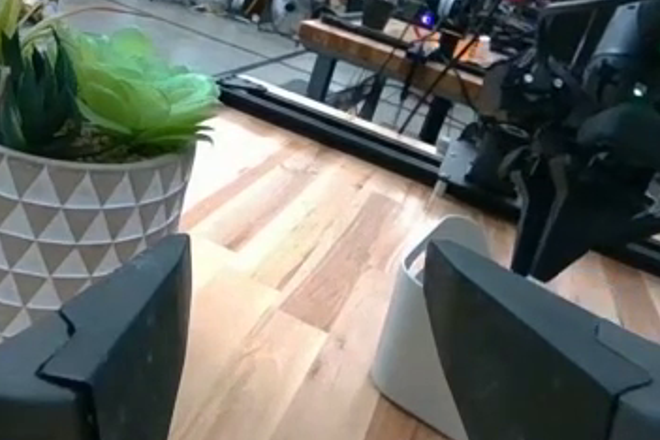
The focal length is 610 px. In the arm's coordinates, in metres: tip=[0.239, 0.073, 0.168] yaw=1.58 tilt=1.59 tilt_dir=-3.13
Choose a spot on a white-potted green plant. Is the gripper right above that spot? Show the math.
White-potted green plant: at (66, 119)
Spot straight below the gripper: below the picture
Error right in the picture ≈ -0.090 m
Error up in the picture ≈ 0.161 m
Picture right, in the arm's axes = (cos(yaw), sin(yaw)) = (cos(1.58), sin(1.58)) = (-0.009, 1.000)
Picture up, in the arm's axes = (-sin(yaw), cos(yaw)) = (-1.000, -0.009)
Move = error right · picture right + error up · picture up = -0.090 · (-0.009, 1.000) + 0.161 · (-1.000, -0.009) = (-0.160, -0.091) m
New position = tip + move = (0.239, 0.073) + (-0.160, -0.091) = (0.079, -0.018) m
Length of the move = √((-0.160)² + (-0.091)²) = 0.184 m
Lined up (within 0.02 m)? 0.184 ≥ 0.02, so no
